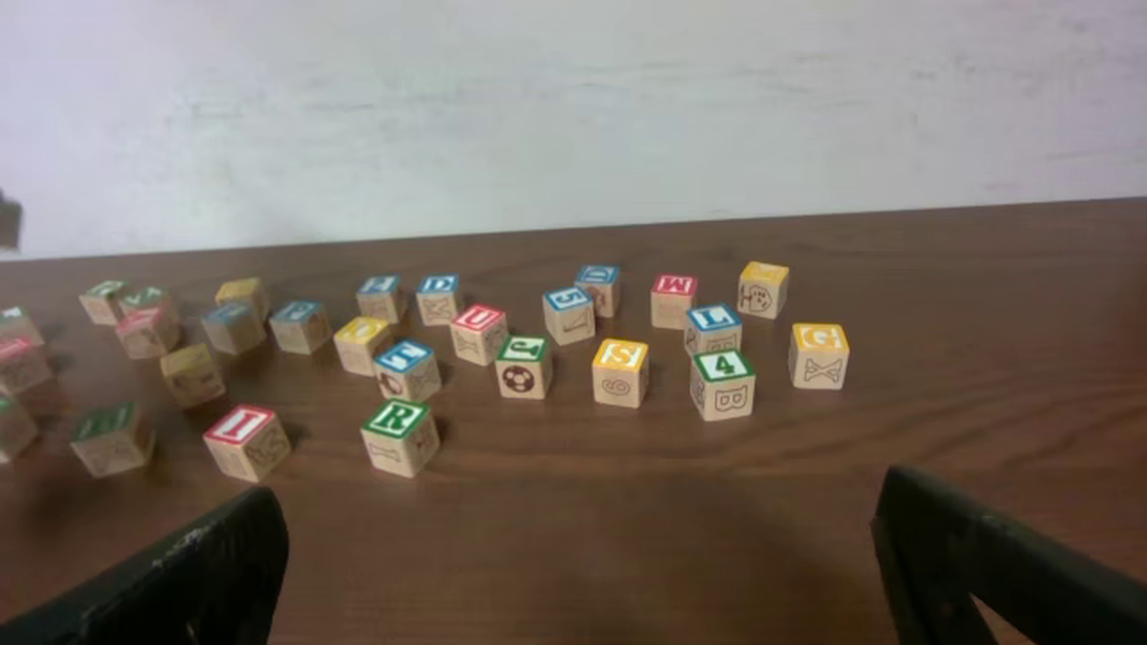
Query: If you walked around to the far side and faced the camera, would the block at [248, 445] be on your left or right relative to the cube at [818, 348]? Format: JSON
Result: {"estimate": "right"}
Query: If a grasp were aimed at the exact centre of this view, on which side of the block at [248, 445] would the gripper close, left or right? Format: JSON
Result: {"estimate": "right"}
